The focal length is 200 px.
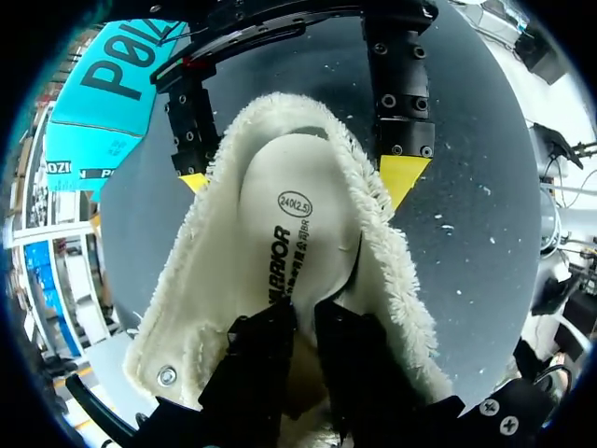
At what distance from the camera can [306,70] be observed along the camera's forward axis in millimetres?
107

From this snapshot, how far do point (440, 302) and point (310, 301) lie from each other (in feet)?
0.27

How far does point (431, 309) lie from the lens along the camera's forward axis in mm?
97

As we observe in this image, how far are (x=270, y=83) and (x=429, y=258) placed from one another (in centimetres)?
15.8

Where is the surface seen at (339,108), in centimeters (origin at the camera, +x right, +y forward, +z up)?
(2.1, 10.3, 7.4)

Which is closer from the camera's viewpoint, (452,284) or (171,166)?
(452,284)

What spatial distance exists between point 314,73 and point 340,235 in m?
0.11

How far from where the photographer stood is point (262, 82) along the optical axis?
0.12 m

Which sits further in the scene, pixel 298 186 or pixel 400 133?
pixel 298 186

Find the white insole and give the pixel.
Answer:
(294, 219)

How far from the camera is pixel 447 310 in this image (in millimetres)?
93

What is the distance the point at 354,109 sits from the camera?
3.97 inches

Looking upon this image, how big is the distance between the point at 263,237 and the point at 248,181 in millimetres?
30

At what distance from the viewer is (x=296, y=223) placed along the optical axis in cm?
9.8

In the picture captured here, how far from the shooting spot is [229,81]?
0.416 ft

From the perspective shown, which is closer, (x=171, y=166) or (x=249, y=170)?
(x=249, y=170)

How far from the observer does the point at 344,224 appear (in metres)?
0.09

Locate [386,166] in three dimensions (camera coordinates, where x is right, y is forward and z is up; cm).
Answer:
(3.0, 6.6, 2.3)
